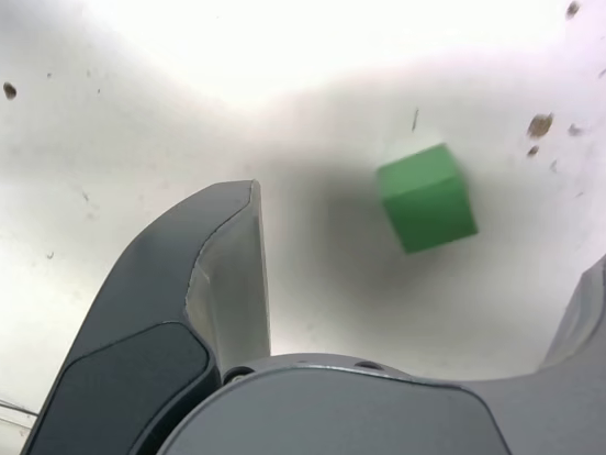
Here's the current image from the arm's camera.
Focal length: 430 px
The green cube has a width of four centimetres.
